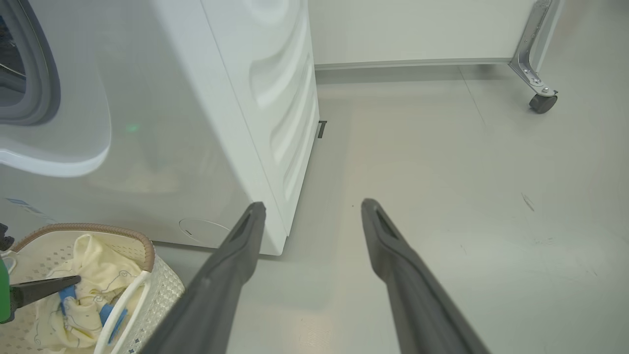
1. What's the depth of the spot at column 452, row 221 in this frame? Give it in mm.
458 millimetres.
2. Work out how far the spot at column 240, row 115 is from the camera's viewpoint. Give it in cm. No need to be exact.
25 centimetres.
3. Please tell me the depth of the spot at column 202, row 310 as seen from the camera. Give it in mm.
63 millimetres.
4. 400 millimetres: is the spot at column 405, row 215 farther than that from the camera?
Yes.
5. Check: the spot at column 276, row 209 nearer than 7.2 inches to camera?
No.
